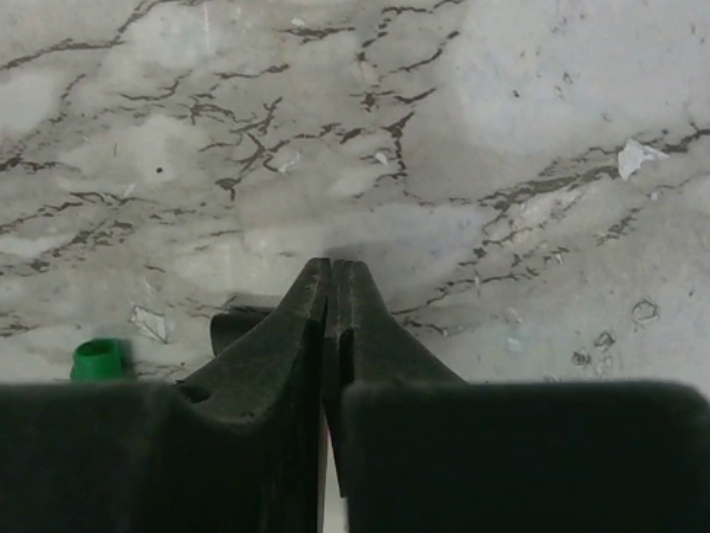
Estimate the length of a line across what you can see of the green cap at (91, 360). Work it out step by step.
Real size ≈ 1.1 cm
Endpoints: (73, 360), (122, 360)
Size in the image = 122 - 73 = 49 px
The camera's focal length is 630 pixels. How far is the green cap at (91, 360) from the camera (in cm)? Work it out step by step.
Depth = focal length * real size / size in the image = 630 * 1.1 / 49 = 14.1 cm
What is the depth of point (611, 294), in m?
0.149
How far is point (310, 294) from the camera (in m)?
0.116
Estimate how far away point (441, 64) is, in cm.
13.8
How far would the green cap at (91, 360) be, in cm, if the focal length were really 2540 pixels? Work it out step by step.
Depth = focal length * real size / size in the image = 2540 * 1.1 / 49 = 57.0 cm
